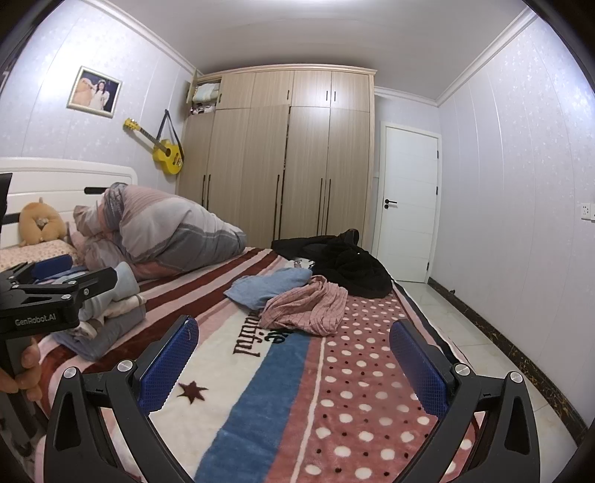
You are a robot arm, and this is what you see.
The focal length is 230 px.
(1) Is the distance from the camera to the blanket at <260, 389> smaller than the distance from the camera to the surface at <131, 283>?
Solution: yep
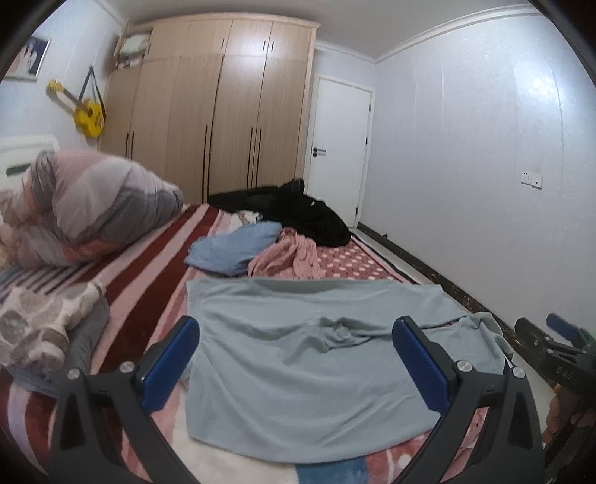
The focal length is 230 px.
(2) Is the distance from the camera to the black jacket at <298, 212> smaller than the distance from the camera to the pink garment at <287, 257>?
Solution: nope
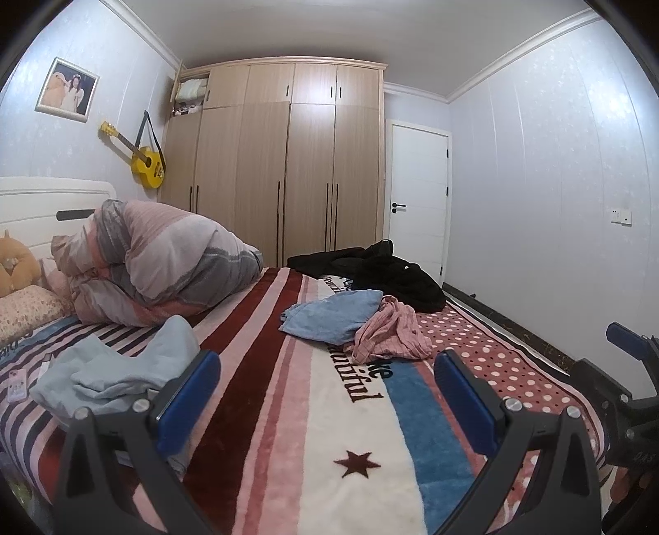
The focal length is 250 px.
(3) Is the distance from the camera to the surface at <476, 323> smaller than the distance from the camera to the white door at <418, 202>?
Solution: yep
